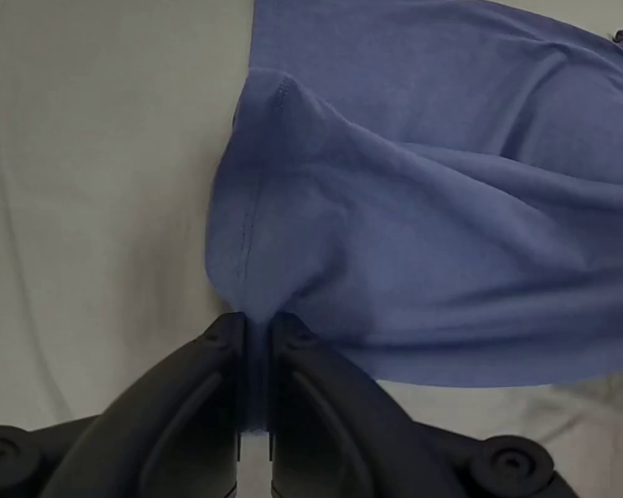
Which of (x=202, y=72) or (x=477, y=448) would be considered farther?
(x=202, y=72)

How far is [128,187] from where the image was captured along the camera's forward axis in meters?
0.17

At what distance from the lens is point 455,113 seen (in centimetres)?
20.6

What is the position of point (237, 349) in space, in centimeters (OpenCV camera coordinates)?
(-2.0, 2.9, 9.8)

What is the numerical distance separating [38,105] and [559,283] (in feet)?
1.15

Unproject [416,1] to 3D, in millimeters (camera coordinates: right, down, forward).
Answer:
(98, -202, 239)

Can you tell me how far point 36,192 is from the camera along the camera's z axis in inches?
6.35

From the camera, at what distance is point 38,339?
141 millimetres

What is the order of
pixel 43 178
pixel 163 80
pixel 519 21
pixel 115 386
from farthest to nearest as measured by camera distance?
pixel 519 21 > pixel 163 80 > pixel 43 178 > pixel 115 386

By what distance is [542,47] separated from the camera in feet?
0.77

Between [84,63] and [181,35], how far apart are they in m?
0.08

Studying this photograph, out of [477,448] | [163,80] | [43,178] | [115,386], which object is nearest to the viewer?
[477,448]

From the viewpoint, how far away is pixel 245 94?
0.19 m

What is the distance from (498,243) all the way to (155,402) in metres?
0.17

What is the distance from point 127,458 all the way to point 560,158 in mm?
273

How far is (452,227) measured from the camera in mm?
174

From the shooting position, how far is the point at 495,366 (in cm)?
16.5

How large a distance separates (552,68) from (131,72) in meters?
0.34

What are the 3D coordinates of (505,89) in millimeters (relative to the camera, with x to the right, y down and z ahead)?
(147, -107, 217)

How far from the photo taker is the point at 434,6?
0.24 metres

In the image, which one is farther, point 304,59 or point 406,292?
point 304,59

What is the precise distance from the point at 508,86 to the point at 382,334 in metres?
0.20
